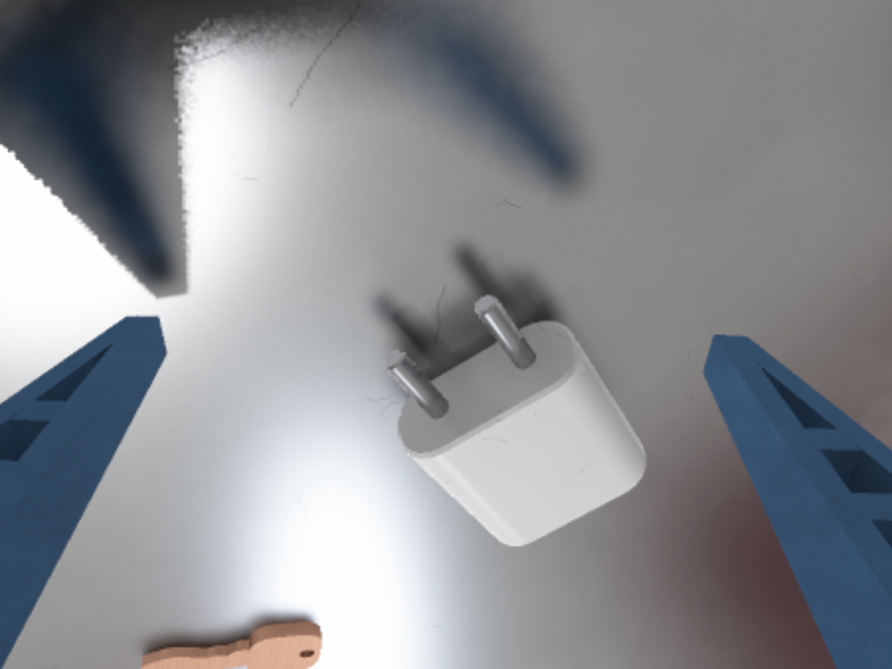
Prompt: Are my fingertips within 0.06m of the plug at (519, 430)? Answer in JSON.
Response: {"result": true}

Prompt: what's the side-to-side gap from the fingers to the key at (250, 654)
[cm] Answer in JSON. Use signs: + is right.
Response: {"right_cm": -4.7}

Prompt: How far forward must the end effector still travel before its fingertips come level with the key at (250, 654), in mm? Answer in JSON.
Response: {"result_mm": 14}

